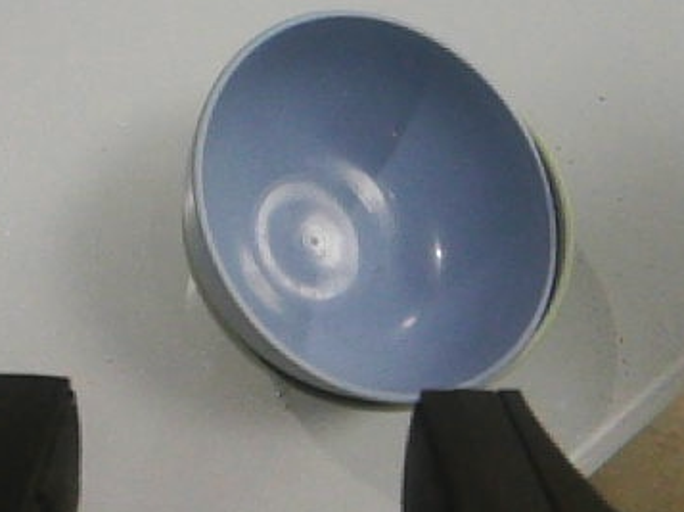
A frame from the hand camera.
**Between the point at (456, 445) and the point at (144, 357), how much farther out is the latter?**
253 millimetres

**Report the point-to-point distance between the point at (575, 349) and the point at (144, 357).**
170 millimetres

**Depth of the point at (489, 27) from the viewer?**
426 millimetres

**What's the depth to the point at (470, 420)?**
109 millimetres

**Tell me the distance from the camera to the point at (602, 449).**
375 millimetres

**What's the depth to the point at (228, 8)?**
411 millimetres

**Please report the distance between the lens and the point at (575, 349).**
385 millimetres

